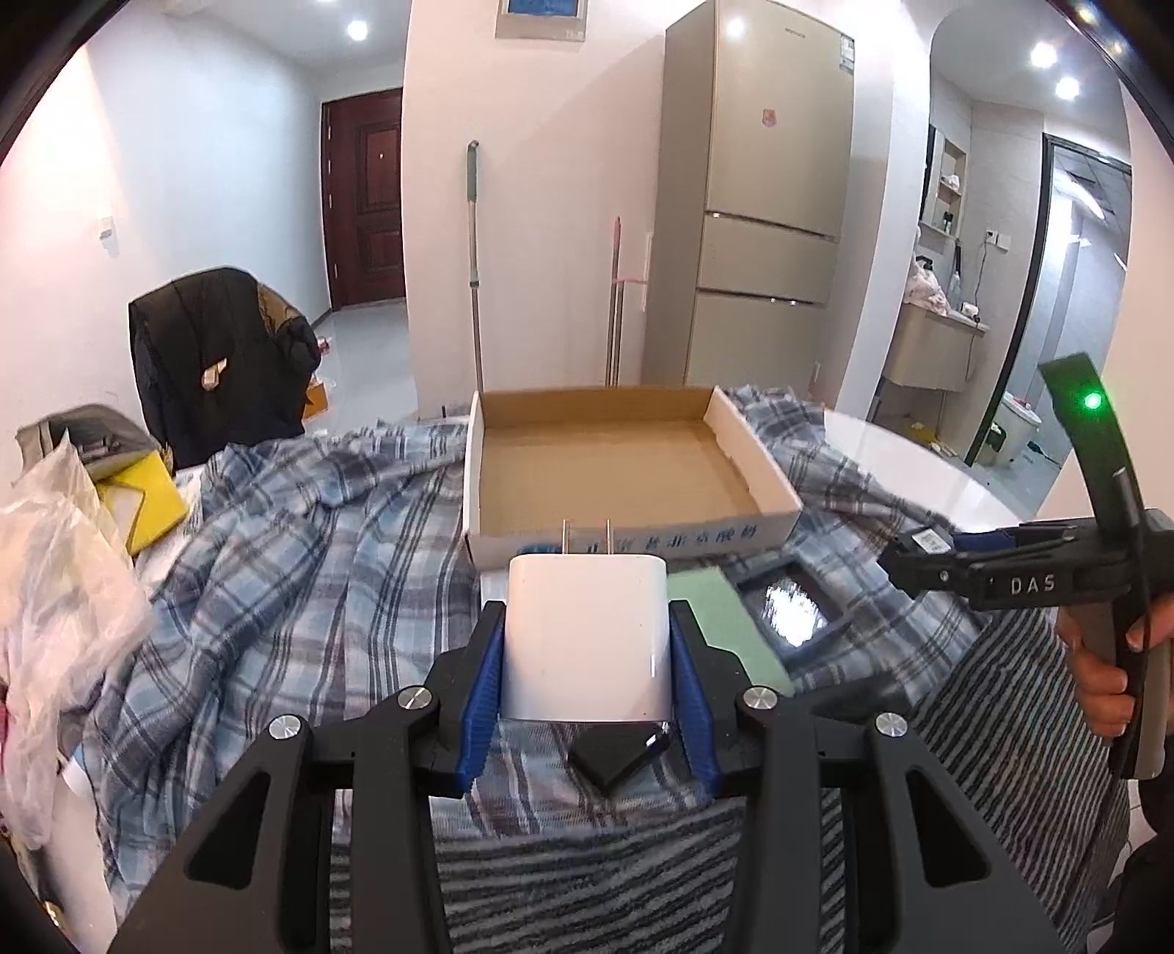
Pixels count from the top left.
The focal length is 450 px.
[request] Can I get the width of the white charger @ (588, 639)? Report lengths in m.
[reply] 0.039m.
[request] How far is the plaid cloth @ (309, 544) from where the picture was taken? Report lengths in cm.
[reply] 28.7cm.
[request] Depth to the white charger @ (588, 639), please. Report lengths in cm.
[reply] 10.1cm.
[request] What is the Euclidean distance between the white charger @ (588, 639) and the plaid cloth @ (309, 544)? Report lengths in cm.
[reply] 27.7cm.
